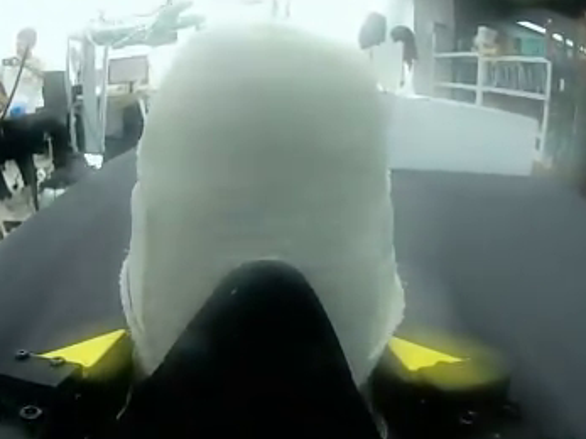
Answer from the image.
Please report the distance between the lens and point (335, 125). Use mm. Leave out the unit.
81

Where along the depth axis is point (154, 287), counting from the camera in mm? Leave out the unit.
83

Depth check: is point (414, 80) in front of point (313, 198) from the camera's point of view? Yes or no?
no

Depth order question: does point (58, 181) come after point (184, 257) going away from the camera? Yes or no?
yes

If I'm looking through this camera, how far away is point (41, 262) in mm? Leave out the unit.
189

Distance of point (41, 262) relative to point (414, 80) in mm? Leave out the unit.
5157

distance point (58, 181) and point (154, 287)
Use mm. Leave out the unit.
2083

